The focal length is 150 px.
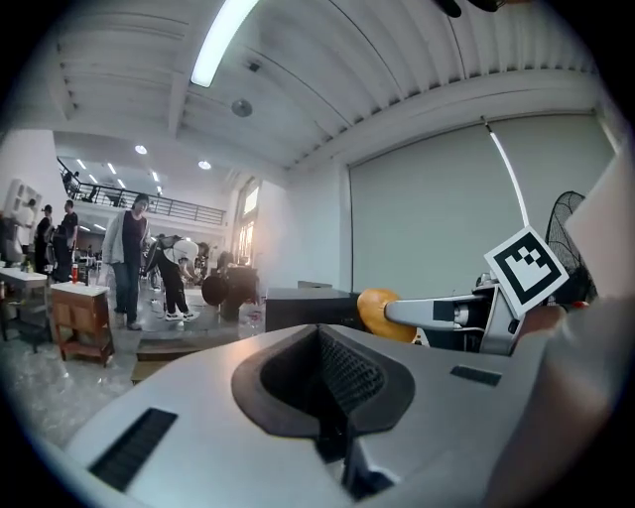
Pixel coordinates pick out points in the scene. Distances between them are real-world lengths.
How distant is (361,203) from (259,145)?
1.82m

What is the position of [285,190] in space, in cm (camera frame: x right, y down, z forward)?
(-61.0, -114.9, 278.8)

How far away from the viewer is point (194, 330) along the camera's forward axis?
58.92 inches

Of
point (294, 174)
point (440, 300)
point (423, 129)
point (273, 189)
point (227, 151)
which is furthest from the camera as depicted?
point (273, 189)

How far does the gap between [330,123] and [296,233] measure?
1664 millimetres

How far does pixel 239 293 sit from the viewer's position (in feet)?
7.32

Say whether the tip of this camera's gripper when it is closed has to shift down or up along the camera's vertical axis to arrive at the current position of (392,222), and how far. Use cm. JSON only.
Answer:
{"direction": "up", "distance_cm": 35.7}

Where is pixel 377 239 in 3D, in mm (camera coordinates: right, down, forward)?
(699, -119, 1657)

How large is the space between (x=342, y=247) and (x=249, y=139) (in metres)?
2.10

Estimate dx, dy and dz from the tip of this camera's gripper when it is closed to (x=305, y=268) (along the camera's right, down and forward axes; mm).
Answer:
(-168, 203, 1957)

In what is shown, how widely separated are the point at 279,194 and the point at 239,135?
1.37 m

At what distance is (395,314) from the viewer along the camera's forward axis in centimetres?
15.4

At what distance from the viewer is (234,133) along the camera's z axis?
5.522ft

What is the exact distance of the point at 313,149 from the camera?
2.17m

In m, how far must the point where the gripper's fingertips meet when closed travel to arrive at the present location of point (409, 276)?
1.59

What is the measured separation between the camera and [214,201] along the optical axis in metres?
5.48

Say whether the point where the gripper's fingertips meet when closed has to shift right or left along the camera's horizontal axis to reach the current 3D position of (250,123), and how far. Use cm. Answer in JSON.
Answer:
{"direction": "left", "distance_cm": 88.7}

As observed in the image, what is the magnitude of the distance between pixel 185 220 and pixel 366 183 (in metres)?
6.32

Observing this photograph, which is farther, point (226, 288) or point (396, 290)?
point (226, 288)

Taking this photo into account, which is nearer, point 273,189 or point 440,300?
point 440,300

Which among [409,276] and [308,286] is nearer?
[409,276]

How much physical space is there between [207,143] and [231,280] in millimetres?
2104

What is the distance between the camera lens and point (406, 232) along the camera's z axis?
144.5 centimetres

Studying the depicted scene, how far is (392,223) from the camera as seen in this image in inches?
61.43

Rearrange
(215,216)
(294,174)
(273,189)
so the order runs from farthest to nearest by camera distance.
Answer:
(215,216) > (273,189) > (294,174)

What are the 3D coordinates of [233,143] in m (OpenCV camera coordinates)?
(-1.284, -1.654, 1.872)

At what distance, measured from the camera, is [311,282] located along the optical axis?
6.348 ft
